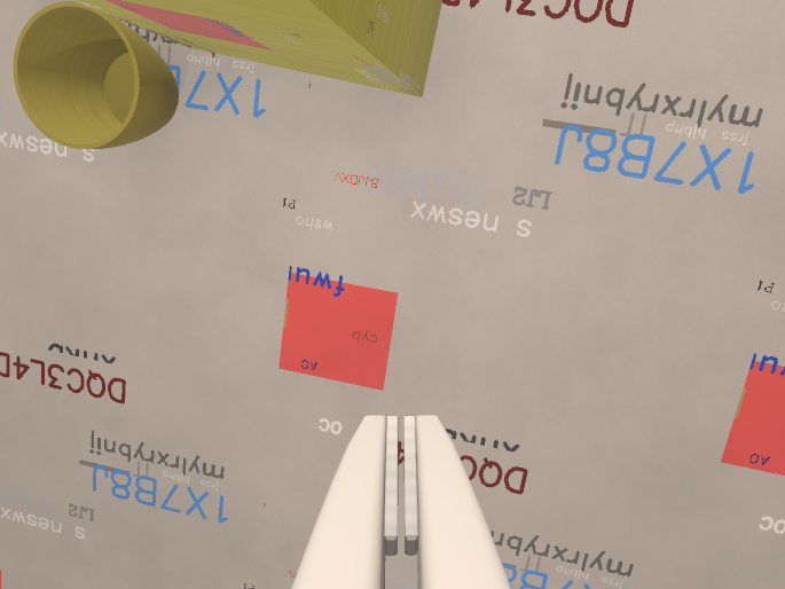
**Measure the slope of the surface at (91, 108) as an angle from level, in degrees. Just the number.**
73

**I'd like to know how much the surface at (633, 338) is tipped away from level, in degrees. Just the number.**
0

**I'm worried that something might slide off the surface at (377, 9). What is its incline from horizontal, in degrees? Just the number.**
90

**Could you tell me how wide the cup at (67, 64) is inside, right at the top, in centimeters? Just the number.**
6

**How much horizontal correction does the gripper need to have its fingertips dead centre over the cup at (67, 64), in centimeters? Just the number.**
20

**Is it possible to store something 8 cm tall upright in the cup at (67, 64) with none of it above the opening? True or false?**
false

